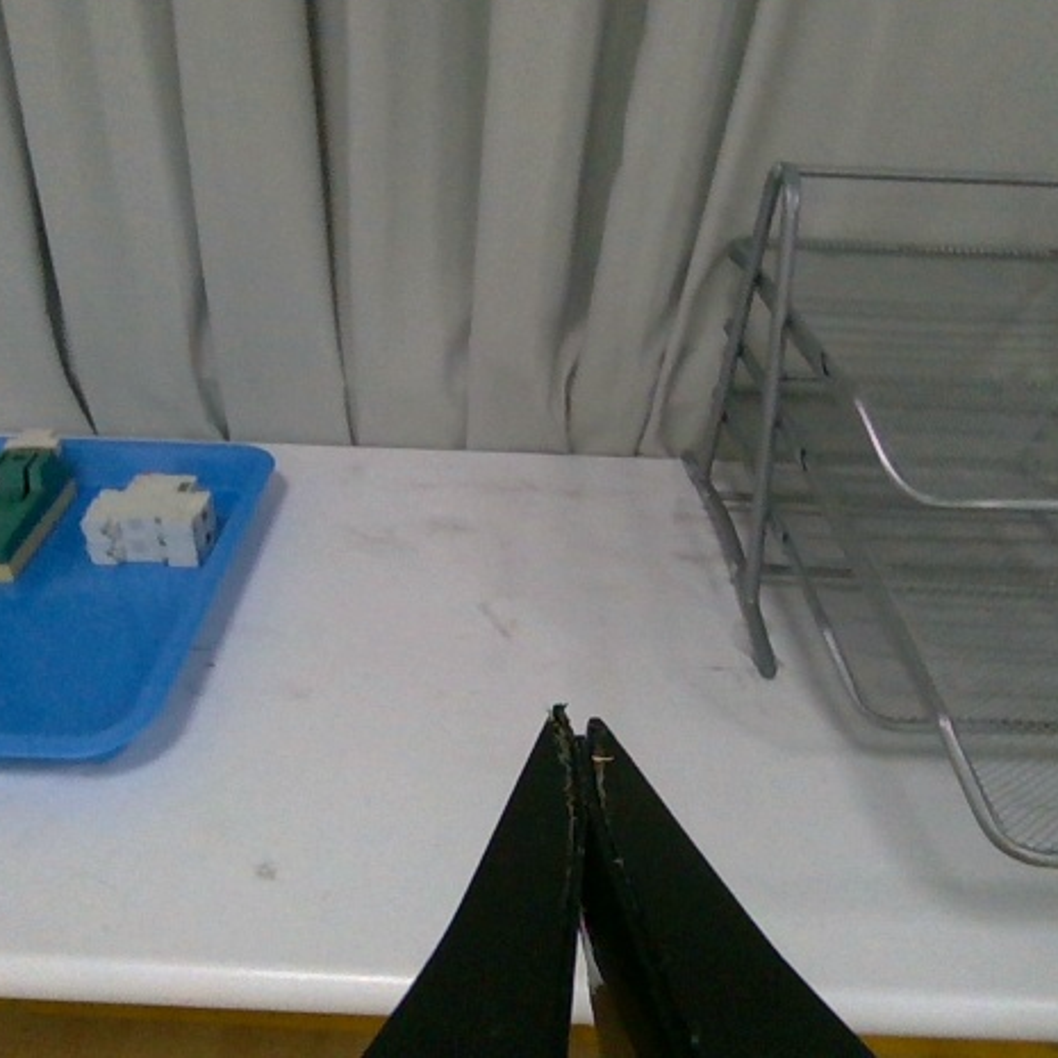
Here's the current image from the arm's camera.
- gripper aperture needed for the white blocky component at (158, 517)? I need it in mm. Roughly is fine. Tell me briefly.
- About 86 millimeters across.
